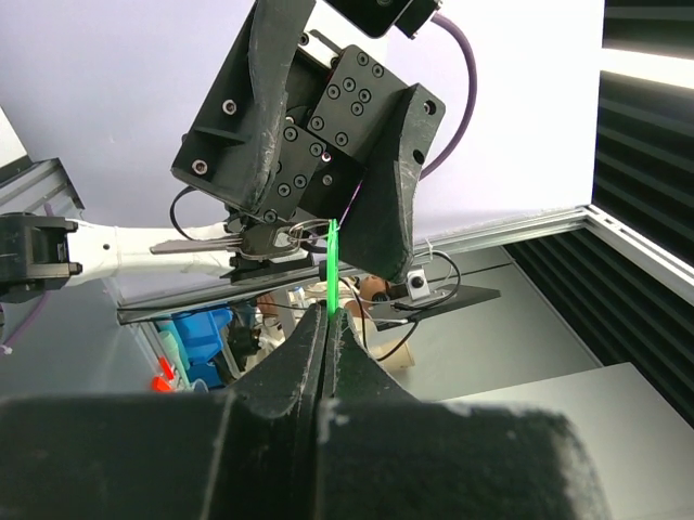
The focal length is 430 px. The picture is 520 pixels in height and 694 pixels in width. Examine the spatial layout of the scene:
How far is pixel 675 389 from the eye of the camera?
7.868 feet

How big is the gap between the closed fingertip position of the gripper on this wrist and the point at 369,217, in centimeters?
5.7

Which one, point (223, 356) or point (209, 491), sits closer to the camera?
point (209, 491)

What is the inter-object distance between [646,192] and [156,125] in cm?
259.2

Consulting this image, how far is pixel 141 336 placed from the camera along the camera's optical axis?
2.808 ft

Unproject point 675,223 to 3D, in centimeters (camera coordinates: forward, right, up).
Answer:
(211.8, 166.1, 20.8)

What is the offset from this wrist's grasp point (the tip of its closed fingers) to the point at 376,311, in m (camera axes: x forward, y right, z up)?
(0.586, 0.060, -0.063)

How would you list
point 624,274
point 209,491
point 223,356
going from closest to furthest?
point 209,491 < point 223,356 < point 624,274

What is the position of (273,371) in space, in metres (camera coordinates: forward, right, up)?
(0.088, -0.015, -0.022)

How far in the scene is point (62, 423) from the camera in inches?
1.28

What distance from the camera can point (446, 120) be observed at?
0.731m

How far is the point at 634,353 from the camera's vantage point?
2.629 metres

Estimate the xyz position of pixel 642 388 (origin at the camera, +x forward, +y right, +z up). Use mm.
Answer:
(2502, 1769, -734)

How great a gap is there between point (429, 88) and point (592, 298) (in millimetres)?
2805

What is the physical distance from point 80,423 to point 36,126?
0.815 meters

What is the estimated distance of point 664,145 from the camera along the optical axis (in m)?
2.151

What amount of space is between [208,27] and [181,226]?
0.335 metres

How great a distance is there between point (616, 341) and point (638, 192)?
1009mm

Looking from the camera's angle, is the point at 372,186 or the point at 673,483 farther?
the point at 673,483

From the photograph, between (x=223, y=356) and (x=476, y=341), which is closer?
(x=223, y=356)

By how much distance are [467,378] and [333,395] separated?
10.529ft

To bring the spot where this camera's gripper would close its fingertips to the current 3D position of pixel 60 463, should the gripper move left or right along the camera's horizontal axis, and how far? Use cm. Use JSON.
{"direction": "left", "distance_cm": 1.6}

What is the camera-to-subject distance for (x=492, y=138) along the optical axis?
0.744 metres

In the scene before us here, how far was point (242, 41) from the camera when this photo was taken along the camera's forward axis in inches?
7.28

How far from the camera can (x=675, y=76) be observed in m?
1.921

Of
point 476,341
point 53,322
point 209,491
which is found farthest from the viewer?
point 476,341

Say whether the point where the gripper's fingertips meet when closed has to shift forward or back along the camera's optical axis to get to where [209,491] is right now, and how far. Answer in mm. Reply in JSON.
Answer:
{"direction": "back", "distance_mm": 116}
